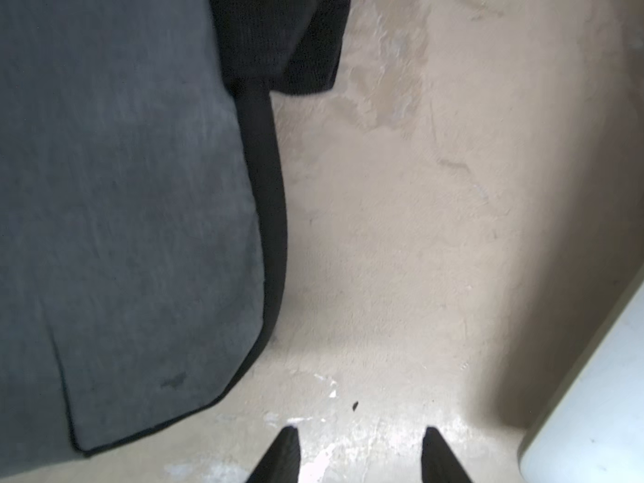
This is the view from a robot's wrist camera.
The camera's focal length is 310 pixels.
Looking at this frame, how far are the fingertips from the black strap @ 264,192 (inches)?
The black strap @ 264,192 is 3.7 in away.

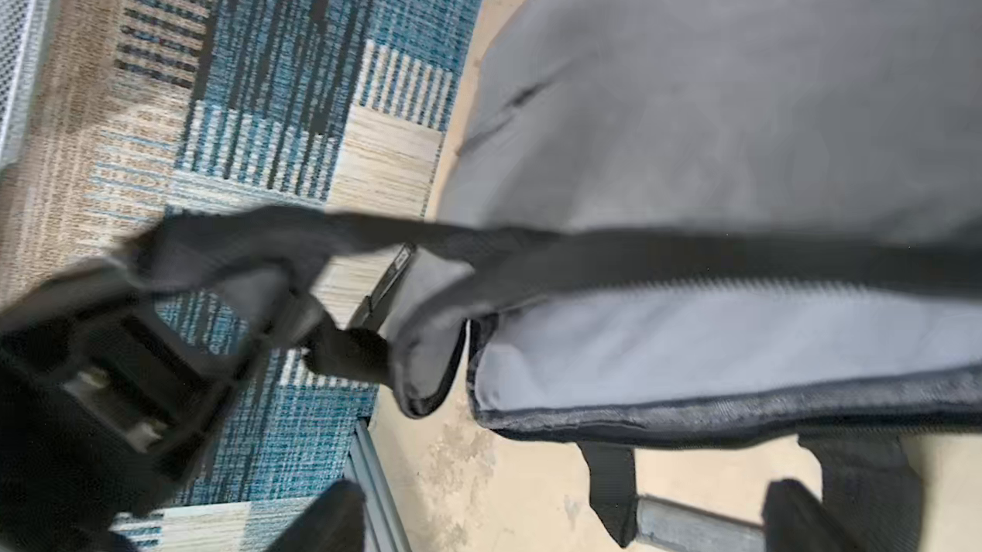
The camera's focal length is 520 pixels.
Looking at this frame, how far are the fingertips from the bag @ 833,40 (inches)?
The bag @ 833,40 is 6.5 in away.

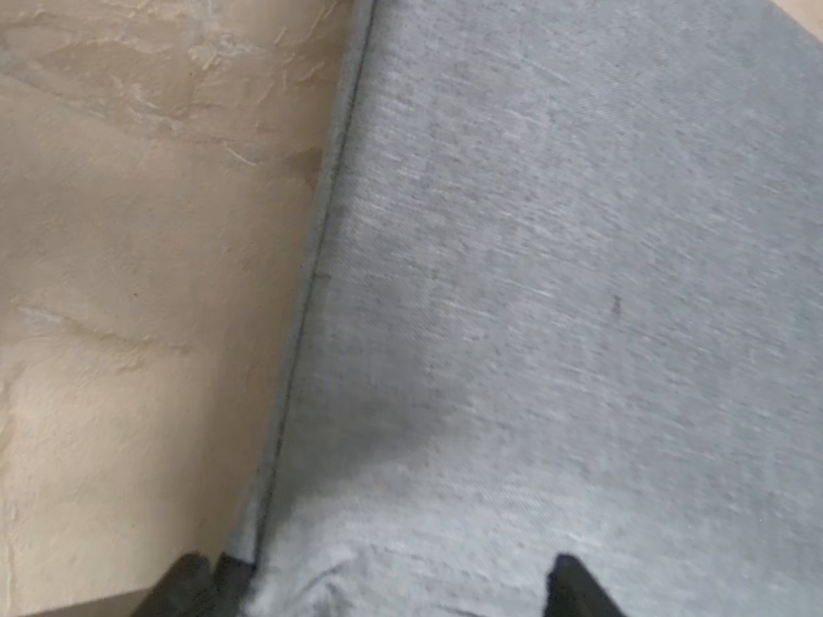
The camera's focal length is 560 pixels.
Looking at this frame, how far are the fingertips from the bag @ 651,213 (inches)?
The bag @ 651,213 is 4.8 in away.

